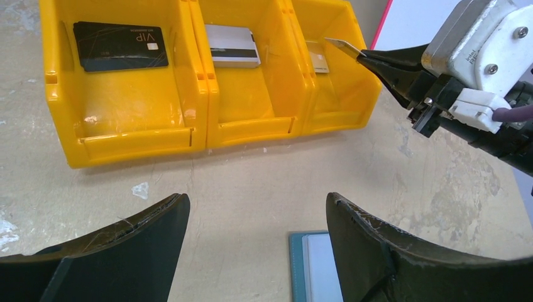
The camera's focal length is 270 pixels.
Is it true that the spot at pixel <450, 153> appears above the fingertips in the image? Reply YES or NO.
YES.

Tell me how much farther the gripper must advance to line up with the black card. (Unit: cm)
Depth-wise, along the approach, the black card lies in front of the fingers by 20.6 cm.

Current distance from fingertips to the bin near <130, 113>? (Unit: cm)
The gap from the gripper tips to the bin near <130, 113> is around 21.0 cm.

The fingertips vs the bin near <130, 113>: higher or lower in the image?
In the image, the fingertips appear lower than the bin near <130, 113>.

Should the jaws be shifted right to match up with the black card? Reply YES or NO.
NO

